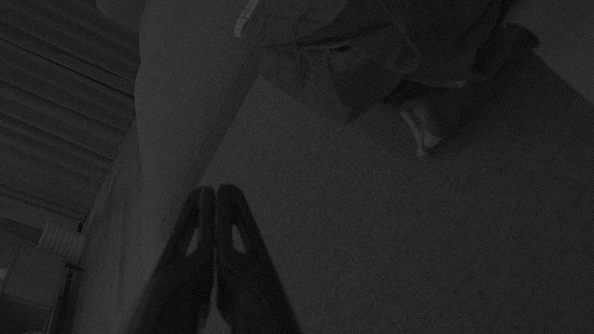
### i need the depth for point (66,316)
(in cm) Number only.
277.9

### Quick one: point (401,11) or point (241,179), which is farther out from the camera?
point (241,179)

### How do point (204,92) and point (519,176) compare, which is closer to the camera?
point (519,176)

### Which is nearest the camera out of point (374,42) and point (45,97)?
point (374,42)

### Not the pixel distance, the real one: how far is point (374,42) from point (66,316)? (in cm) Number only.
328.1

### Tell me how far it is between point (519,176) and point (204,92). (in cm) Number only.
53.2

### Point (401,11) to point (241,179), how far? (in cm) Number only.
20.6

